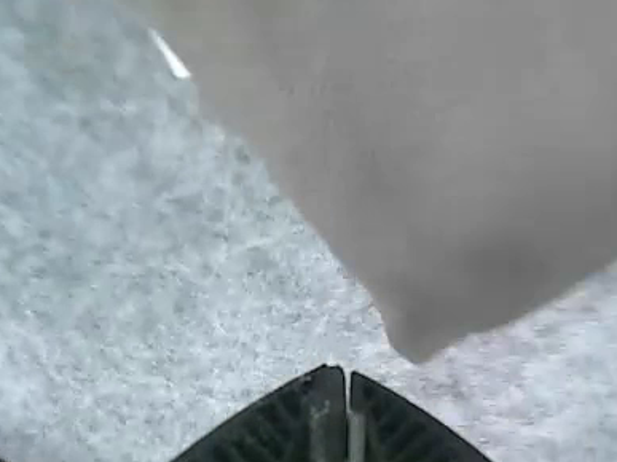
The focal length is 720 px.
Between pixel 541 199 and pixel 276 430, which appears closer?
pixel 276 430

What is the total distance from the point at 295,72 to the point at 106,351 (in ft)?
0.344

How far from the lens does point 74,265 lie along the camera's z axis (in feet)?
0.621

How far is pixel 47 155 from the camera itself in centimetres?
17.0

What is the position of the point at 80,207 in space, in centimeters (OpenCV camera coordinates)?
(-5.3, -0.5, 17.7)

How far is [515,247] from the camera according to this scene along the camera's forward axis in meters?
0.161

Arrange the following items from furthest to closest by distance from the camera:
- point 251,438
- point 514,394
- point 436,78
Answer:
point 514,394 > point 436,78 > point 251,438

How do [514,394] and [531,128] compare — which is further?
[514,394]

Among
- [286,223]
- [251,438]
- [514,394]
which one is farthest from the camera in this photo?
[514,394]

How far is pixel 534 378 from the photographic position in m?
0.185

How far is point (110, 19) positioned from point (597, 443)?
0.538 ft

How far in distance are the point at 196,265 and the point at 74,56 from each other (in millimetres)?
55

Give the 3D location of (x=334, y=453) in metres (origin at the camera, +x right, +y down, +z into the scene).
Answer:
(0.004, 0.038, 0.122)

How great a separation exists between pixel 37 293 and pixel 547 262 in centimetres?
13.1

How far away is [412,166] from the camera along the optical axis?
15.3 centimetres

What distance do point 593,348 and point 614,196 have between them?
0.046 metres

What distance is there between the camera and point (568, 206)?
15.1cm

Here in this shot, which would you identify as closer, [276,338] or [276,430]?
[276,430]

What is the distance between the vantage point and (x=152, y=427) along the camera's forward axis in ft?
0.740

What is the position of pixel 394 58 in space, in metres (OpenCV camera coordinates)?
(0.017, -0.033, 0.139)

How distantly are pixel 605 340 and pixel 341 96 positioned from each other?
0.296ft

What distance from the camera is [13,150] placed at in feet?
0.561

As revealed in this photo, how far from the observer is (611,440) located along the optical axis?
0.634 feet
